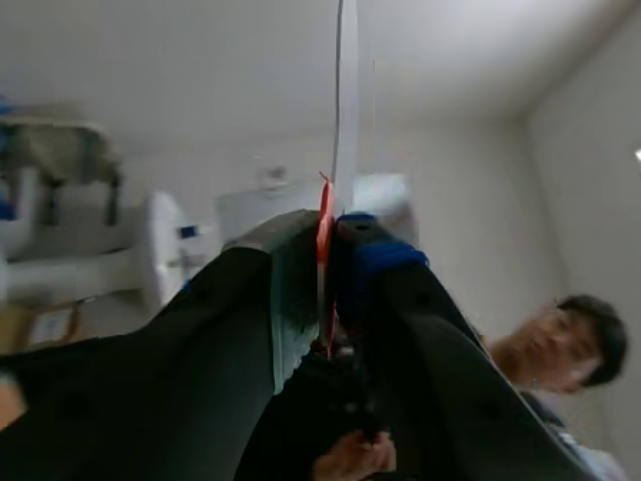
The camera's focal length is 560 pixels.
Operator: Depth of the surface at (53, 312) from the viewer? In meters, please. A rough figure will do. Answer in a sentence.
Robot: The z-distance from the camera to the surface at (53, 312) is 2.10 meters.
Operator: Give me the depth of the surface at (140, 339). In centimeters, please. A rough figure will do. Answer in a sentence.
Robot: Relative to the camera, the surface at (140, 339) sits at a depth of 8 centimeters.
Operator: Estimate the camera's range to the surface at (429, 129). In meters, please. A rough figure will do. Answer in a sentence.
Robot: The surface at (429, 129) has a depth from the camera of 2.62 meters.
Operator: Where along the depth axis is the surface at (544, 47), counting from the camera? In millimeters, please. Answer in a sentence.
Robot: The camera is separated from the surface at (544, 47) by 1993 millimeters.
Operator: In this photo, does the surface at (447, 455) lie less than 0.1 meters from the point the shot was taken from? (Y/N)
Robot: Y.
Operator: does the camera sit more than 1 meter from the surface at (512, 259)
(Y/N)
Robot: Y.
